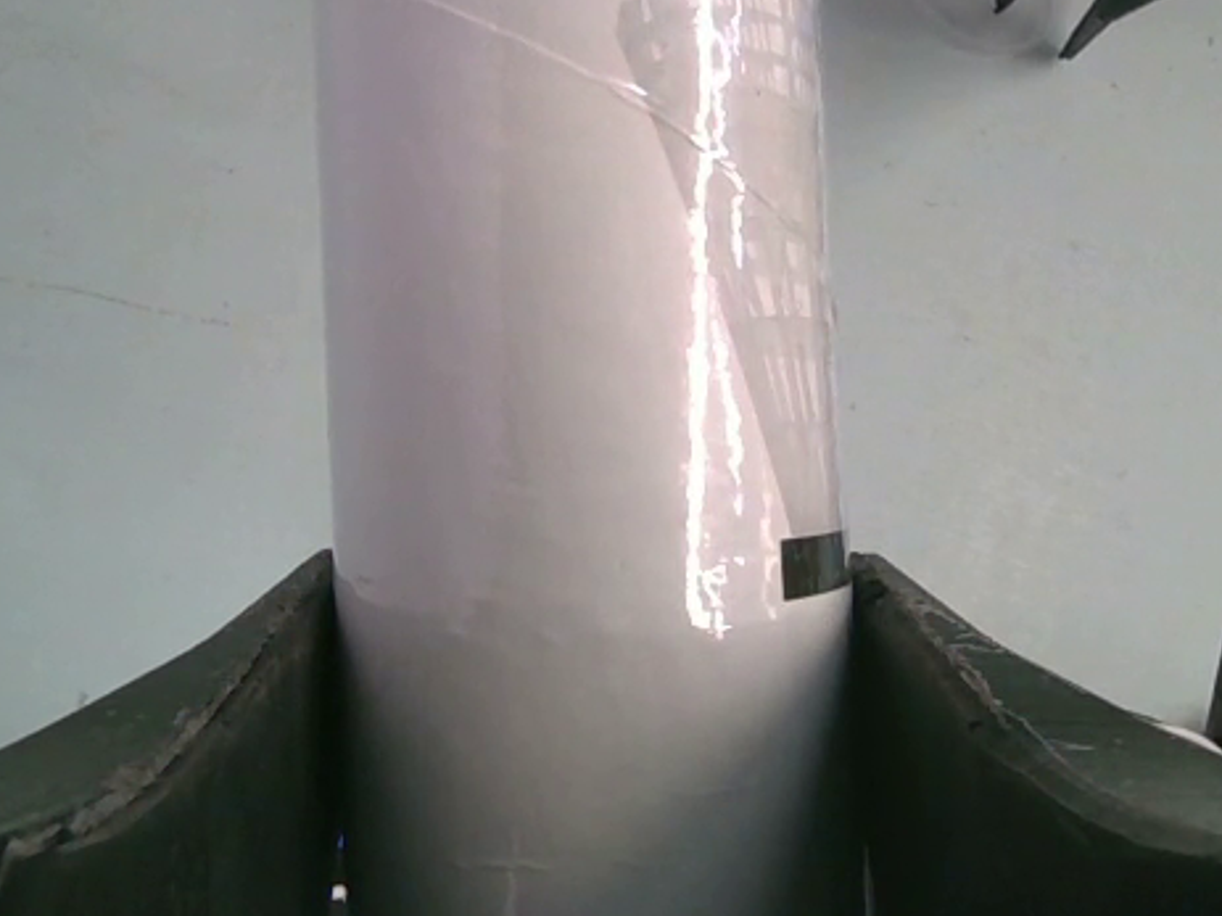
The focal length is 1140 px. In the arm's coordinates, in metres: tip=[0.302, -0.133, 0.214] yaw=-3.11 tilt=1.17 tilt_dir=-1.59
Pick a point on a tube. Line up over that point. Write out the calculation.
Tube: pixel (568, 83)
Spot straight below the gripper: (606, 577)
Offset right in the image ≈ -0.010 m
Offset up in the image ≈ 0.038 m
Image right, in the arm's axes = (cos(yaw), sin(yaw)) = (cos(-3.11), sin(-3.11)) = (-1.000, -0.032)
Image up, in the arm's axes = (-sin(yaw), cos(yaw)) = (0.032, -1.000)
Move = offset right × image right + offset up × image up = -0.010 × (-1.000, -0.032) + 0.038 × (0.032, -1.000) = (0.011, -0.038) m
Goal = tip + move = (0.302, -0.133) + (0.011, -0.038) = (0.313, -0.171) m
Distance to move = √(0.011² + (-0.038)²) = 0.040 m
Lined up already (within 0.02 m)? 0.040 ≥ 0.02, so no
